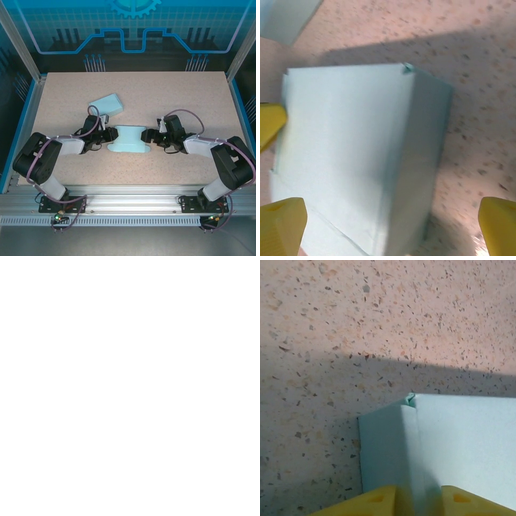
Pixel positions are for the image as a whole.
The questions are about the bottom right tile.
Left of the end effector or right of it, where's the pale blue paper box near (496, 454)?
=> Should be right.
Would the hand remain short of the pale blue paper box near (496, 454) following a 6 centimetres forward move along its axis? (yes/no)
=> no
